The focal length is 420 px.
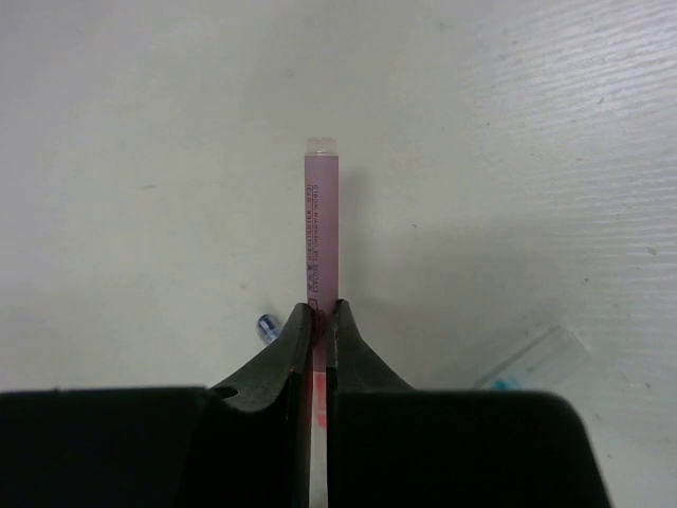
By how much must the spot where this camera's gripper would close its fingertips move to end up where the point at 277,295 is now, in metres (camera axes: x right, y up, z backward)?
(-0.026, 0.000, -0.056)

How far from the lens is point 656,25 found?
0.415 feet

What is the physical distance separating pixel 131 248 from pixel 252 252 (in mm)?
89

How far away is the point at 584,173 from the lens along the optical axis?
5.55 inches

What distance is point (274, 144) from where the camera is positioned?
0.631ft

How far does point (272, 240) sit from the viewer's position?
20.1 cm

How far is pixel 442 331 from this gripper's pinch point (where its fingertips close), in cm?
5.3

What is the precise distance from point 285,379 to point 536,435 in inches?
2.22

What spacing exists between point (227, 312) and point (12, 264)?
20.7cm

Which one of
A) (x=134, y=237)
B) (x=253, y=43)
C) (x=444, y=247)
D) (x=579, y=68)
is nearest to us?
(x=579, y=68)

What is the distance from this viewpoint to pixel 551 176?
14.6 cm

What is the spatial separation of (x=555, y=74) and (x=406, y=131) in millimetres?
54

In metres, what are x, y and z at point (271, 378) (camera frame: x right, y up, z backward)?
(-0.013, -0.024, -0.081)

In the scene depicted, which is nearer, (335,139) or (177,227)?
(335,139)

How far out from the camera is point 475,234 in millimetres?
160

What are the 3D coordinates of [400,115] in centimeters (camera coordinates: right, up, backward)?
(2.4, 5.6, -16.5)

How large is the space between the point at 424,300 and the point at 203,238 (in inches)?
4.74

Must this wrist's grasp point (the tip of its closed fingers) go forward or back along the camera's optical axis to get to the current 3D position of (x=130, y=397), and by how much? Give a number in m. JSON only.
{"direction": "back", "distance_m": 0.116}

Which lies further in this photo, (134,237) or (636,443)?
(134,237)

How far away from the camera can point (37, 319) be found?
1.004 feet

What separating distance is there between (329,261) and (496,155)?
7.3 centimetres

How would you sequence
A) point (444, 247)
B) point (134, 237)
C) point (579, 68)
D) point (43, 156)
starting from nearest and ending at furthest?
1. point (579, 68)
2. point (444, 247)
3. point (134, 237)
4. point (43, 156)

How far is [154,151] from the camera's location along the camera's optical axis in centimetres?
22.6

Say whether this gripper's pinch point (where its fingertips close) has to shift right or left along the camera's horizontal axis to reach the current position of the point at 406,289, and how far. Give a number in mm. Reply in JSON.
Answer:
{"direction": "right", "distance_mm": 33}

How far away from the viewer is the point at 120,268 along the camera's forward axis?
10.03 inches

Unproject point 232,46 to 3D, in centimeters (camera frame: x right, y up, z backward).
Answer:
(-5.1, 9.8, -19.4)

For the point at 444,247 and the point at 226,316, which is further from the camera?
the point at 226,316
